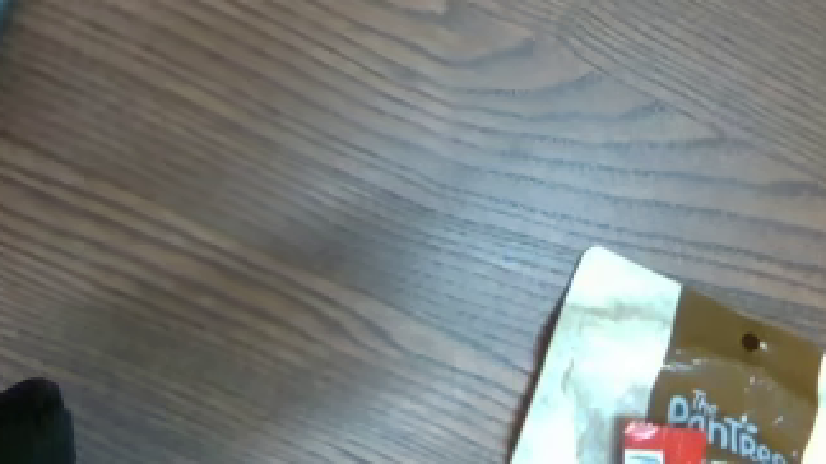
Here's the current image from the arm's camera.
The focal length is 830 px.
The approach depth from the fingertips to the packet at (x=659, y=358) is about 18 centimeters.
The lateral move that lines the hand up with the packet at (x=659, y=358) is 6 centimeters right.
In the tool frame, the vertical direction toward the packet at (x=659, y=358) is down.
